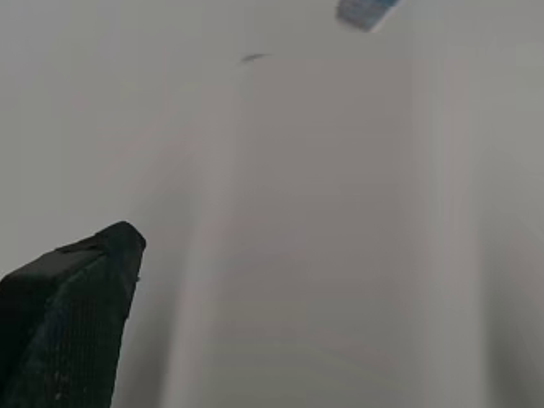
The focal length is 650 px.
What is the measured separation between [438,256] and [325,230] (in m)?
0.028

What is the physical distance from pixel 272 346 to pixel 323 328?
0.012 metres

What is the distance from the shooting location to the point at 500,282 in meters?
0.147

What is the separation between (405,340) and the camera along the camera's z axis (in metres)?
0.145

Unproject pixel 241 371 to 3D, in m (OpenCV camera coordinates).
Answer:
(-0.007, 0.038, 0.148)

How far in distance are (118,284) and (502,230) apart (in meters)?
0.097

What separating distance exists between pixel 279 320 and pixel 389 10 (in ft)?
0.322

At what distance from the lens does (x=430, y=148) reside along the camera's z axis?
0.167m

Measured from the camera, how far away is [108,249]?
93 mm

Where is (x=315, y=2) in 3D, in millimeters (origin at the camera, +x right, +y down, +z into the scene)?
(13, -61, 195)

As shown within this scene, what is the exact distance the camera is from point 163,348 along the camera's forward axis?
15.3 cm

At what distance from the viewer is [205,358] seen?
15.0 centimetres

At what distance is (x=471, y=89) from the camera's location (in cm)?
17.3

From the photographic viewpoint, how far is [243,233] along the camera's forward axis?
6.45 inches

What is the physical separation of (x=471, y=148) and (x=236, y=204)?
6.2 centimetres

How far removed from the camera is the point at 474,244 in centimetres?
15.3

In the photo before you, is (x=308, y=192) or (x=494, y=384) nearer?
(x=494, y=384)

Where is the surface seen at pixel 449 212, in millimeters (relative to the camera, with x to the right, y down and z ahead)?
(44, 2, 158)

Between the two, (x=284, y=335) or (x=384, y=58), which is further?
(x=384, y=58)

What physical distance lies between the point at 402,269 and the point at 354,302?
14mm
